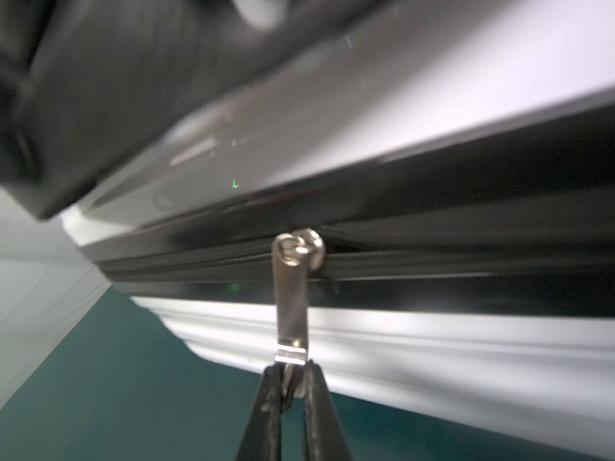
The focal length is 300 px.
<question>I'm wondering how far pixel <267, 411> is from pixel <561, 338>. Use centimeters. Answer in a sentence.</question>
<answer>The estimated distance from pixel <267, 411> to pixel <561, 338> is 7.9 centimeters.</answer>
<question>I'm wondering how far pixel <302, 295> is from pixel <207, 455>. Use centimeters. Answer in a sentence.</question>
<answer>The estimated distance from pixel <302, 295> to pixel <207, 455> is 23.1 centimeters.</answer>
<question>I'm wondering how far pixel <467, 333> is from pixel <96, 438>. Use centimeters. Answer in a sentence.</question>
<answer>The estimated distance from pixel <467, 333> to pixel <96, 438> is 40.3 centimeters.</answer>
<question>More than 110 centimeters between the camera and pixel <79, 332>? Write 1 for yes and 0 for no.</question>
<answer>0</answer>
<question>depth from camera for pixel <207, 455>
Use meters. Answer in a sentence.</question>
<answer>The camera sees pixel <207, 455> at a depth of 0.246 meters.</answer>
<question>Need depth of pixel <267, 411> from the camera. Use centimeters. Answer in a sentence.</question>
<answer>In camera coordinates, pixel <267, 411> has a depth of 7.8 centimeters.</answer>
